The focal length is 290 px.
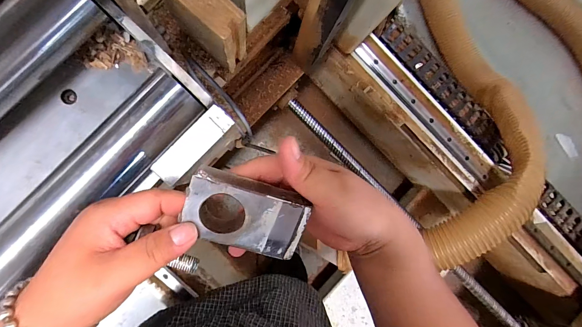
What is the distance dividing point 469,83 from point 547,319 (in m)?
0.92

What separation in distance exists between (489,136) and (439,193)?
305mm

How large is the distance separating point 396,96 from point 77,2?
0.78m

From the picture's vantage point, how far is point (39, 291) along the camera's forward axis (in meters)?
0.18

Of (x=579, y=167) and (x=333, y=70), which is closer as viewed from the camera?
(x=333, y=70)

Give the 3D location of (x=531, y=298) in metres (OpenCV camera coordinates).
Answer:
(0.858, 0.484, 1.050)

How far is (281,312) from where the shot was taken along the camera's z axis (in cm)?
57.0

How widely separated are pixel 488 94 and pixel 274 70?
0.91 meters

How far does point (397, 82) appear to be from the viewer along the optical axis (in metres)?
0.86

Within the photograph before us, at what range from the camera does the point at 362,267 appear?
258 millimetres

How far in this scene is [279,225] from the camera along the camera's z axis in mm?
213

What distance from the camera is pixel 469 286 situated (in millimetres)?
948

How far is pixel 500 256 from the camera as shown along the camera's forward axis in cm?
105.4

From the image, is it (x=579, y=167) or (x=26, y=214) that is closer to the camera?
(x=26, y=214)

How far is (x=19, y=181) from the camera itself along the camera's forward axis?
37.1 centimetres

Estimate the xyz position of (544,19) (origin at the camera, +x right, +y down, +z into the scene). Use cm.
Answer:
(133.9, -76.2, 155.2)

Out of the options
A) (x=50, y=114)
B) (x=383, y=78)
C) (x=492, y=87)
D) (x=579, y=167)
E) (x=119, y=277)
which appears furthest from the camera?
(x=579, y=167)

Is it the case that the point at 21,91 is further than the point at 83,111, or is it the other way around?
the point at 83,111

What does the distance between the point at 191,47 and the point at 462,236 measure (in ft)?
2.67

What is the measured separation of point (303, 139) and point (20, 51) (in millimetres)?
1024

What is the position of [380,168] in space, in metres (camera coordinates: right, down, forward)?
(0.382, 0.023, 1.249)

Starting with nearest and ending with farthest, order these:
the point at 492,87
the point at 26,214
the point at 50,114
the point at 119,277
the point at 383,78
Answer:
the point at 119,277 < the point at 26,214 < the point at 50,114 < the point at 383,78 < the point at 492,87

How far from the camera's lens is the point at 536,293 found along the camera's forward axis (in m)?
1.02
